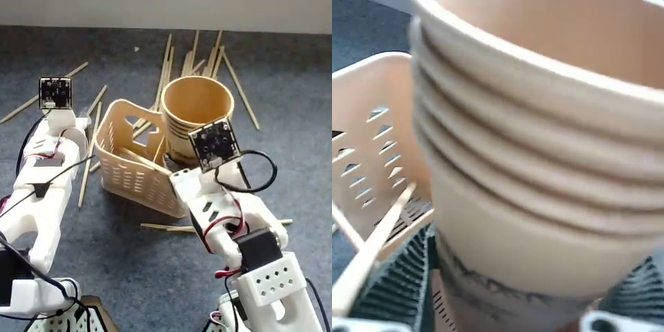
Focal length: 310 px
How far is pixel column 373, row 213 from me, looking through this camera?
27.2 cm

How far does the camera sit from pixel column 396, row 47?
40.5 cm

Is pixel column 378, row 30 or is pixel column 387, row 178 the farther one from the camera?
Pixel column 378, row 30

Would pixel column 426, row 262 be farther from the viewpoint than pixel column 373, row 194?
No

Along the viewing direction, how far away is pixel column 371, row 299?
8.1 cm

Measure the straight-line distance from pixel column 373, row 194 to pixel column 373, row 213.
1.7 cm

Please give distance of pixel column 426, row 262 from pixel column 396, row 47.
37.4 cm

